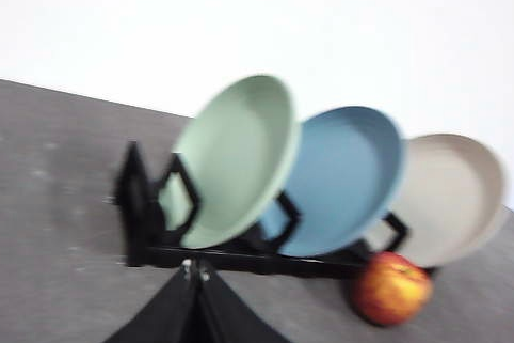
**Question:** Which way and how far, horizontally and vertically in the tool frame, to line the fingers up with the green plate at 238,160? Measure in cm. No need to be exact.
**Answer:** Right by 4 cm, then down by 9 cm.

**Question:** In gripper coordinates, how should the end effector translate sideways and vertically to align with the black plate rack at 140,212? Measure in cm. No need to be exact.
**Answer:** Left by 5 cm, then down by 12 cm.

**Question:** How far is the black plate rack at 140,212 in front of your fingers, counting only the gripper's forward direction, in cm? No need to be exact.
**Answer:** Around 31 cm.

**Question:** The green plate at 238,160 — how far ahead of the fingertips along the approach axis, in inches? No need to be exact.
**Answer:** Around 15 in.

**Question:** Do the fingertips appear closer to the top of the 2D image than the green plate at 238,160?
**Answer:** No.

